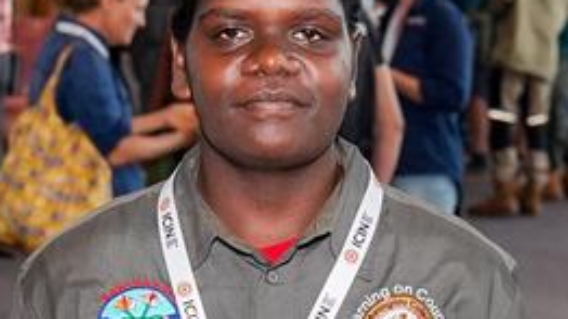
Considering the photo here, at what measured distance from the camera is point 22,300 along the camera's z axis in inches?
114

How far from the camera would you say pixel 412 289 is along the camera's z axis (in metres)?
2.86

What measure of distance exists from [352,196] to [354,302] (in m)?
0.16

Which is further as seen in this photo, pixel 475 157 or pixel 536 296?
pixel 475 157

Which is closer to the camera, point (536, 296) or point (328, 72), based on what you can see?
point (328, 72)

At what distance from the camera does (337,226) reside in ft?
9.47

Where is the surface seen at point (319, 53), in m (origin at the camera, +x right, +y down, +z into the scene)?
(0.05, -0.15, 2.87)

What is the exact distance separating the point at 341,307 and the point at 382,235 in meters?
0.13

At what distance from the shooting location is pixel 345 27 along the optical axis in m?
2.93

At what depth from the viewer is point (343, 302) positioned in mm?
2839

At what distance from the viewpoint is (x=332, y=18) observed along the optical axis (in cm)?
289

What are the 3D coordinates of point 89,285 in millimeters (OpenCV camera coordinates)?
(-274, 177, 2878)

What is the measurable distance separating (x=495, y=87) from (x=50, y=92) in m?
4.75

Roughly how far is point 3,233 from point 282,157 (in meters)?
7.79

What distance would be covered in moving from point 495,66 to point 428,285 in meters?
10.1

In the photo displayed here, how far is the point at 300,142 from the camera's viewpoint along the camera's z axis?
286 cm

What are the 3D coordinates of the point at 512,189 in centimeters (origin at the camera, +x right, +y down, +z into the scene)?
(148, 20, 1327)

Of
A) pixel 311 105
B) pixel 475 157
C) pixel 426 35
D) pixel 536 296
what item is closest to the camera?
pixel 311 105

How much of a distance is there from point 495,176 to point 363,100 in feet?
21.6

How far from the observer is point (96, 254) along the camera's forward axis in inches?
114

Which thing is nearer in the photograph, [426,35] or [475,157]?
[426,35]

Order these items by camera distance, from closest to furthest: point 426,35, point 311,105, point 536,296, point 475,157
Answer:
point 311,105 < point 426,35 < point 536,296 < point 475,157

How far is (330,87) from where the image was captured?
9.42ft
